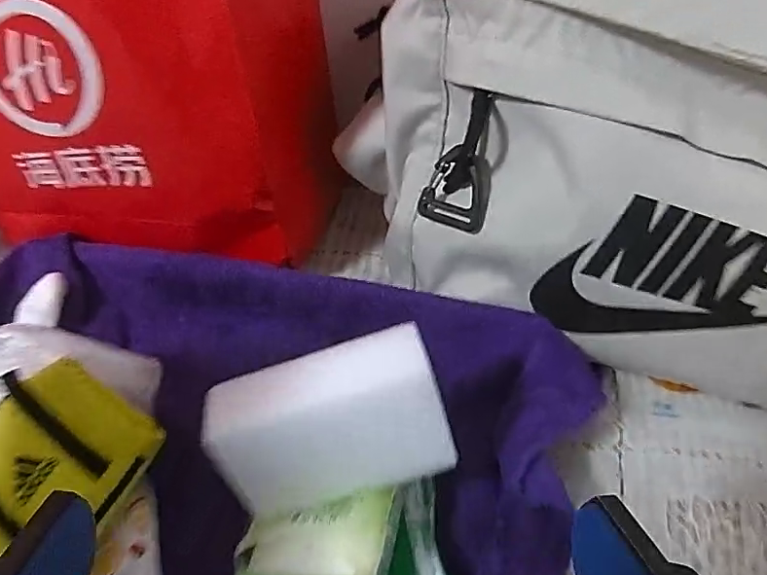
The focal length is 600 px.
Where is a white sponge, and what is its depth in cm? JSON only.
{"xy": [335, 422], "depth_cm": 20.2}
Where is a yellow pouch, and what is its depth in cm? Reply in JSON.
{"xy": [59, 431], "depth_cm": 23.5}
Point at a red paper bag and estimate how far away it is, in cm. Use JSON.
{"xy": [103, 9], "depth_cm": 22.6}
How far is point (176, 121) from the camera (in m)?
0.268
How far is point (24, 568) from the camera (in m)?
0.082
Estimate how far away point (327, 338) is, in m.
0.311
